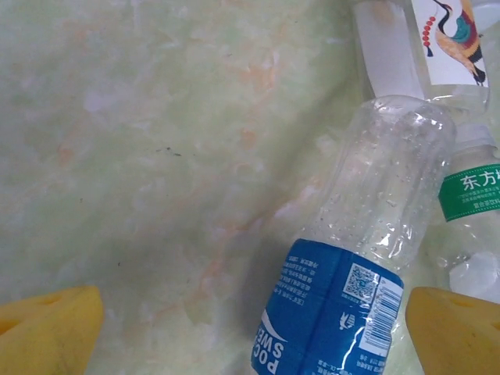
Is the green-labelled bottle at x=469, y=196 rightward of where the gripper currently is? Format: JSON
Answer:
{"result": true}
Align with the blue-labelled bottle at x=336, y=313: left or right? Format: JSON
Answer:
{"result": "right"}
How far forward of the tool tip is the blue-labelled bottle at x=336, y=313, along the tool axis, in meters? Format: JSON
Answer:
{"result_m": 0.022}
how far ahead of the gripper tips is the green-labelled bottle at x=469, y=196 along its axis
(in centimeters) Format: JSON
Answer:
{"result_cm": 9.3}
